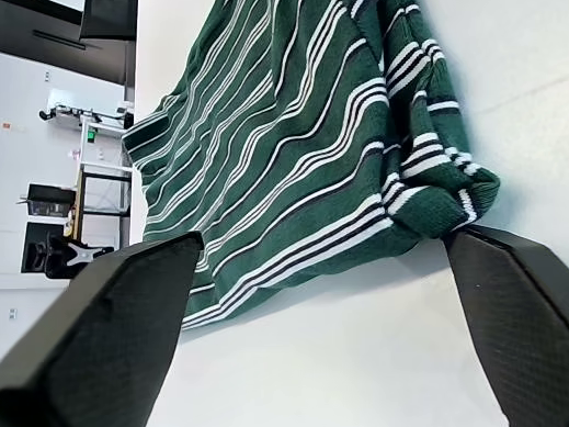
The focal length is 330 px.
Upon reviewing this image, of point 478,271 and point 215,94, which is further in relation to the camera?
point 215,94

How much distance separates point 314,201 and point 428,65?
57 millimetres

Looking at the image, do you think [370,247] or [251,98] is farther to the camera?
[251,98]

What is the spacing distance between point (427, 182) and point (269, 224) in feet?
0.253

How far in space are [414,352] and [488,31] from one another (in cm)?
10.0

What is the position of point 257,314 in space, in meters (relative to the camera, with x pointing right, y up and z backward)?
(-0.015, -0.057, -0.185)

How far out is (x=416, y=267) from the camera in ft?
0.345

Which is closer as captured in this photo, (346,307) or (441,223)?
(441,223)

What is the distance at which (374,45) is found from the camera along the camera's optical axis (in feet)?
0.363

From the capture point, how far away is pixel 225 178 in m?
0.215

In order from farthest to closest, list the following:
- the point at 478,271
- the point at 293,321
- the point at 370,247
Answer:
1. the point at 293,321
2. the point at 370,247
3. the point at 478,271

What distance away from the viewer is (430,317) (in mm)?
99

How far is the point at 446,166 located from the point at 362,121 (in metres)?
0.033

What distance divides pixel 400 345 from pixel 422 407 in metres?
0.018

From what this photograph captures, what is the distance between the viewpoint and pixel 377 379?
113 millimetres

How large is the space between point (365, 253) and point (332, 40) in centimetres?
7.8

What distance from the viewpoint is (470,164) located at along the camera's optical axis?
0.087 m

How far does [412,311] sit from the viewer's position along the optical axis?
10.5cm

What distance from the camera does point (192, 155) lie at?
28.9 centimetres

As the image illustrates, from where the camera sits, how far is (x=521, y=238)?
69 mm

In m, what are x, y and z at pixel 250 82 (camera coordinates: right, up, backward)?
(-0.021, 0.081, -0.210)

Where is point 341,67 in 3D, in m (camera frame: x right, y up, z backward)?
(0.020, 0.052, -0.119)

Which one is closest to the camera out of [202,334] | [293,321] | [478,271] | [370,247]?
[478,271]
